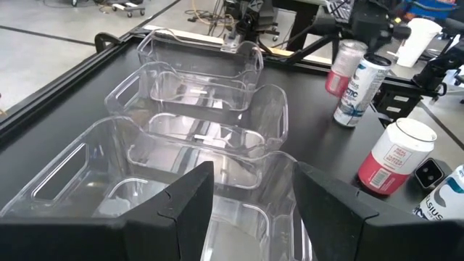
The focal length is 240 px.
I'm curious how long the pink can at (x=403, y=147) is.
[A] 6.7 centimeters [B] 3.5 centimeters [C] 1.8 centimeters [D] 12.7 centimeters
D
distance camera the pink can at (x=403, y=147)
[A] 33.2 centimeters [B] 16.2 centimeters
A
